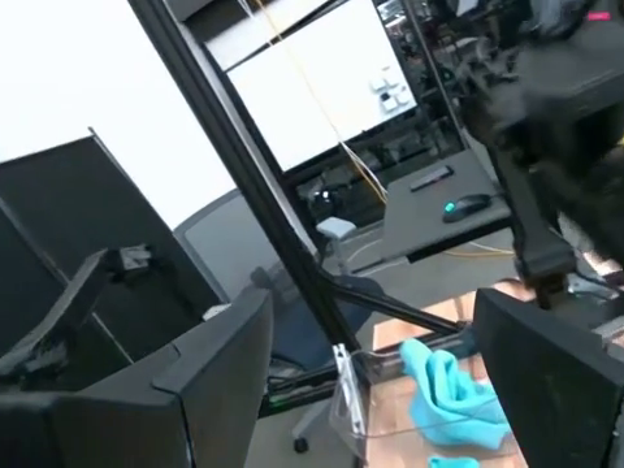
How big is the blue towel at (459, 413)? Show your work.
Physical size ≈ 16.2 cm
Edge pixels: (405, 369), (499, 445)
Size in pixels = √((499 - 405)² + (445 - 369)²) = 121 px
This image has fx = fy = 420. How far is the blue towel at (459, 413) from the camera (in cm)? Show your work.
Distance = focal length · physical size / size in pixels = 420 · 16.2 / 121 = 56.2 cm
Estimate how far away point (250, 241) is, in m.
2.077
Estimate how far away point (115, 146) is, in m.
3.005
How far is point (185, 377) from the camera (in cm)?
6.3
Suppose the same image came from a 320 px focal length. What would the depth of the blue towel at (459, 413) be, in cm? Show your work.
Distance = focal length · physical size / size in pixels = 320 · 16.2 / 121 = 42.8 cm
